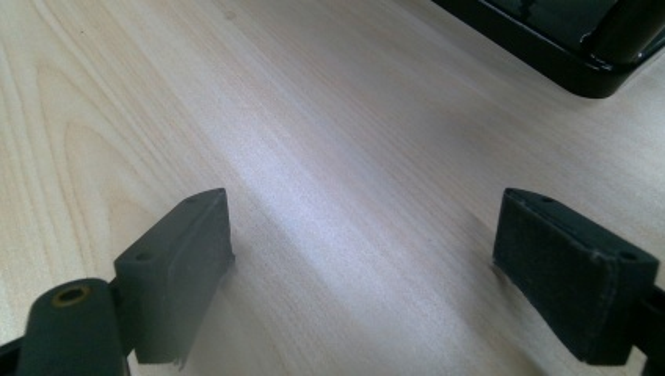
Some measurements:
- camera depth of the surface at [477, 94]: 132 mm.
- nearer to lens (the surface at [446, 216] / the surface at [521, 22]): The surface at [446, 216].
- depth to the surface at [465, 325]: 93 mm.
- the surface at [519, 108] camera distance: 128 mm.
- the surface at [507, 331] compared to the surface at [134, 185], nearer: The surface at [507, 331].
- measured distance the surface at [521, 22] to the surface at [519, 108]: 36 mm.
